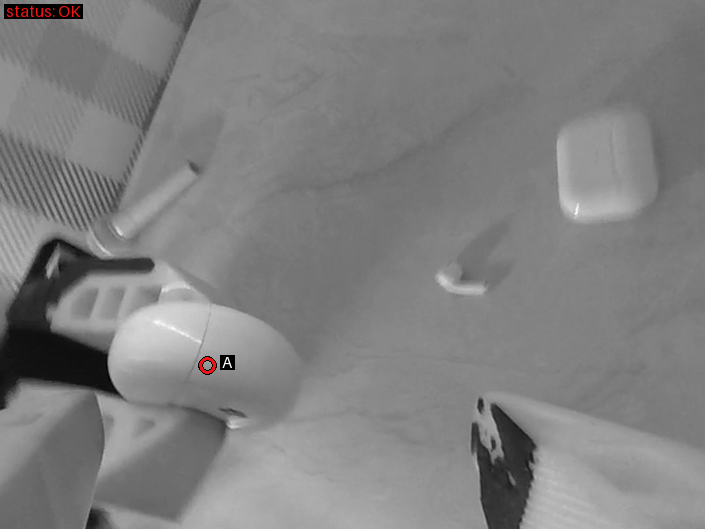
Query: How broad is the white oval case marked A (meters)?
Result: 0.025m or so.
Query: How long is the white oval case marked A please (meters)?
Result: Probably 0.046m.
